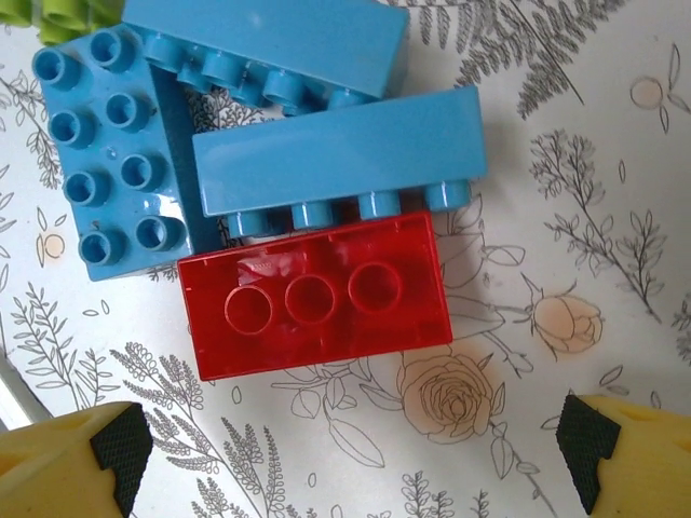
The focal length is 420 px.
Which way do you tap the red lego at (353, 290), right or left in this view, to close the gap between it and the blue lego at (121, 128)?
left
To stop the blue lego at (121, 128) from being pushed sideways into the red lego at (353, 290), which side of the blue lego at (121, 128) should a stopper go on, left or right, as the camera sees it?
right
